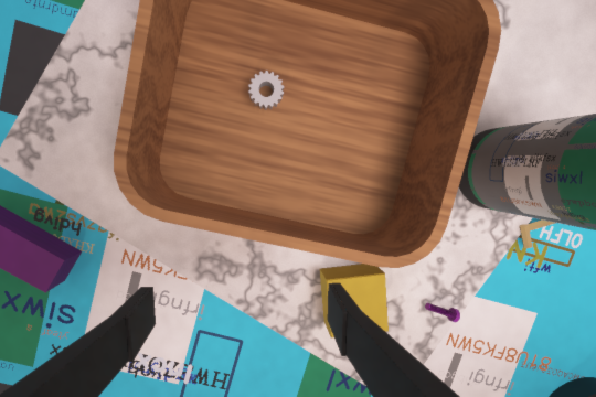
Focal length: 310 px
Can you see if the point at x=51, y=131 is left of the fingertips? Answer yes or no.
Yes.

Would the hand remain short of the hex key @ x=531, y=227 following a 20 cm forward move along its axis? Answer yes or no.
No.

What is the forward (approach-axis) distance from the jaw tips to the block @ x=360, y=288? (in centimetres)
About 8.2 cm, forward only.

